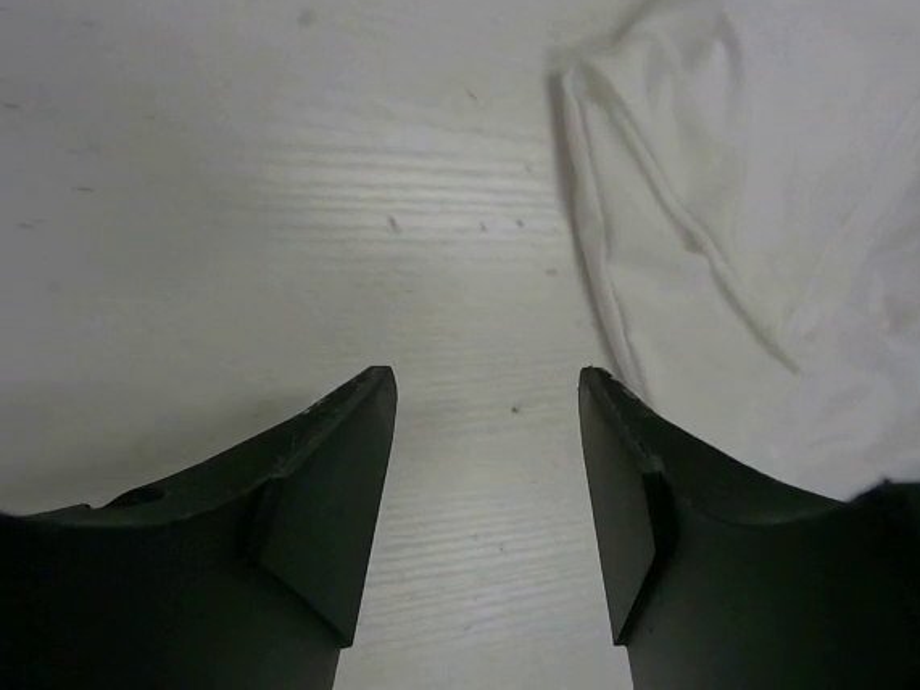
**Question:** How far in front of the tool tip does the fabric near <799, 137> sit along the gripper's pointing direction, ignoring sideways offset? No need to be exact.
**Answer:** Something like 0.15 m.

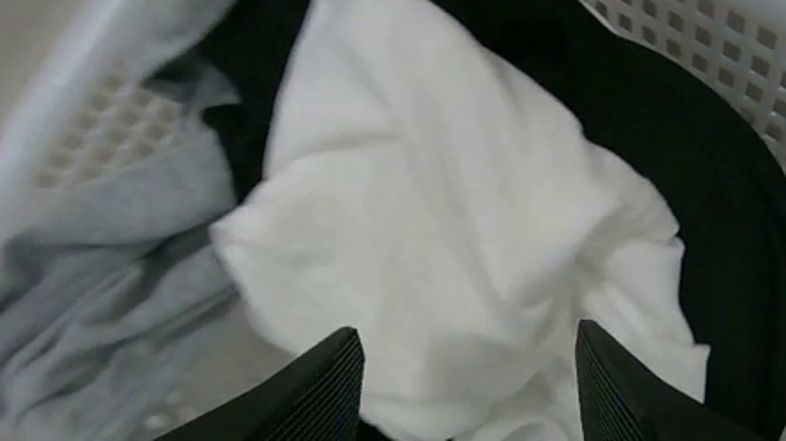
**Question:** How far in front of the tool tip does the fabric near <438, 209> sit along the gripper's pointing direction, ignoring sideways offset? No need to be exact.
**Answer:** Something like 0.05 m.

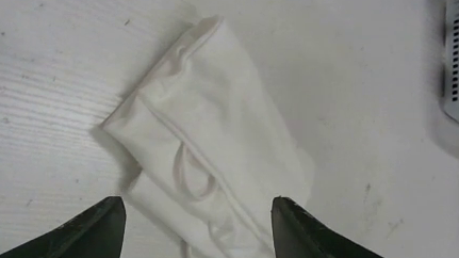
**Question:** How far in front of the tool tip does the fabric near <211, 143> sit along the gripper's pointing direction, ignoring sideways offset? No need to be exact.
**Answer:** Something like 0.11 m.

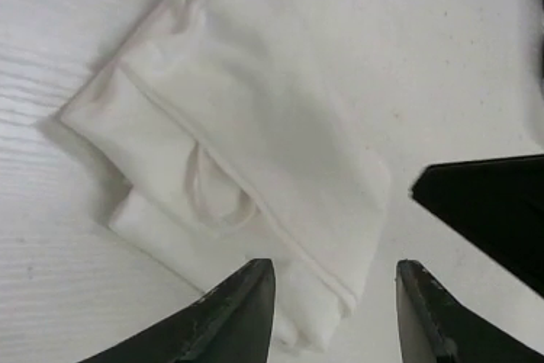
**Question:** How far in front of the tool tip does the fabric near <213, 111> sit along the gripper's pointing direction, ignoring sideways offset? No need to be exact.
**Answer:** Something like 0.10 m.

